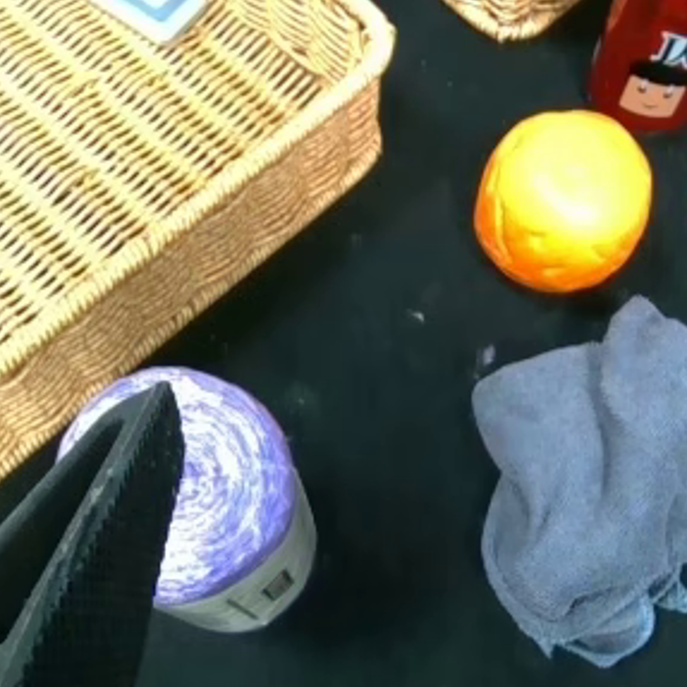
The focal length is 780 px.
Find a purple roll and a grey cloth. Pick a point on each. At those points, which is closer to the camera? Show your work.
Purple roll: pixel (235, 568), depth ≈ 19.6 cm
Grey cloth: pixel (602, 415), depth ≈ 27.9 cm
Compare the depths: 19.6 < 27.9
Closer: purple roll
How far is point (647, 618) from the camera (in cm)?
28.8
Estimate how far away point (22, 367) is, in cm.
26.2
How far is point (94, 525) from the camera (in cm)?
8.8
